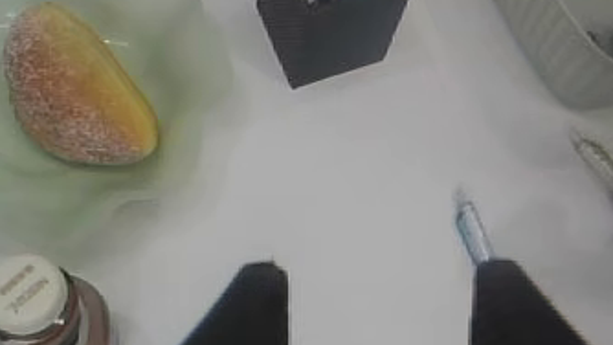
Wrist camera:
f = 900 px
Does the width of the bread exceed 5.2 cm? Answer yes or no.
Answer:
yes
Next: overall length of the bread. Use cm. Leave out the unit.
Answer:
10.9
What's the z-distance of the bread from the camera? Use cm. Leave out the unit.
Answer:
52.7
